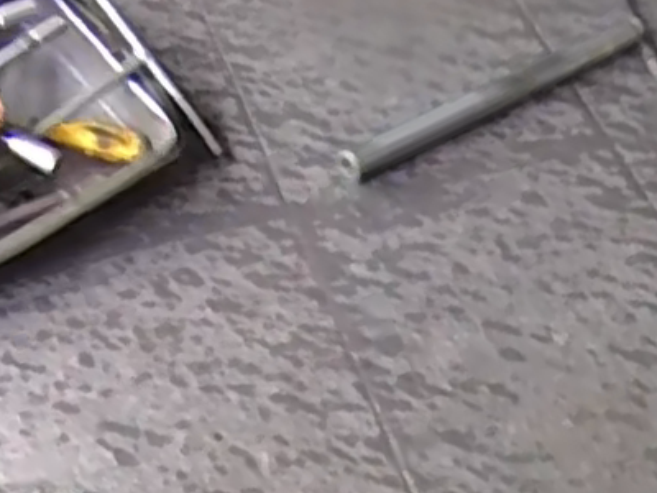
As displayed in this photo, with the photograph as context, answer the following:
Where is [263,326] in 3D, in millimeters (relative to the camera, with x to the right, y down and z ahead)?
(-48, 58, 773)

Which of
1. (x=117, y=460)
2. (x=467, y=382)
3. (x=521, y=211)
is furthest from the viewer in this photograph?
(x=521, y=211)

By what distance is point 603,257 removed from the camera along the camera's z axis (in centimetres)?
85.9

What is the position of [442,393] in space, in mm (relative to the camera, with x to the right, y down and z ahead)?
(80, 104, 771)

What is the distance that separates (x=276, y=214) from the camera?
824mm

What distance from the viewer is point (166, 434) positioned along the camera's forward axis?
2.332 feet

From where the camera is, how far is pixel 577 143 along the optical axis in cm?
91.9

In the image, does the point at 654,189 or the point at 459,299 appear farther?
the point at 654,189

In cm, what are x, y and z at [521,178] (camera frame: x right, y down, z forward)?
(15.5, -5.6, 88.1)

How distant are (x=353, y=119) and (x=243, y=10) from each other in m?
0.16

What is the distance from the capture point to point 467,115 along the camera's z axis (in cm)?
90.2

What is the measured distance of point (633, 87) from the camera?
3.121 ft

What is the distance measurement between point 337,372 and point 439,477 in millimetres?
99

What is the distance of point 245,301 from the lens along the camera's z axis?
0.78m

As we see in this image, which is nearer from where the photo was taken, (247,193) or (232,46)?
(247,193)

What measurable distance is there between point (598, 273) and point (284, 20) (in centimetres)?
35.0

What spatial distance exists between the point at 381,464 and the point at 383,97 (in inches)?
12.75

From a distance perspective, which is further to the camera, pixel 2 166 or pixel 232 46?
pixel 232 46

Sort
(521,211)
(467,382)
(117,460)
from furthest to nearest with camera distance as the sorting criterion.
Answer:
(521,211) → (467,382) → (117,460)

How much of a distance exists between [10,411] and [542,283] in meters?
0.41

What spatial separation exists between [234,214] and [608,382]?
0.989 ft

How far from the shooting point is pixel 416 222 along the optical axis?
838mm

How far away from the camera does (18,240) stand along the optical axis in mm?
717
